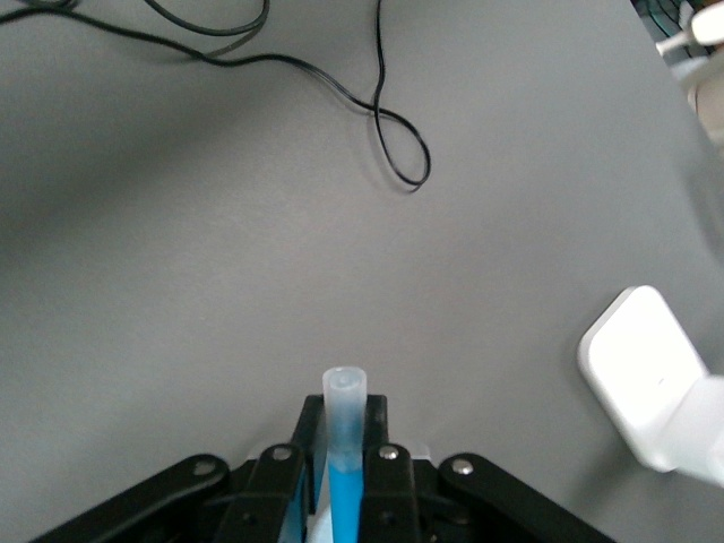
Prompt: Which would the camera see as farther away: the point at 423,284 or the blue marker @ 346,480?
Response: point at 423,284

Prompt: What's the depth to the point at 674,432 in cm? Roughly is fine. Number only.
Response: 42

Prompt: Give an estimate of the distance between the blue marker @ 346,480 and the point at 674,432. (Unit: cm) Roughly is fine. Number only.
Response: 42

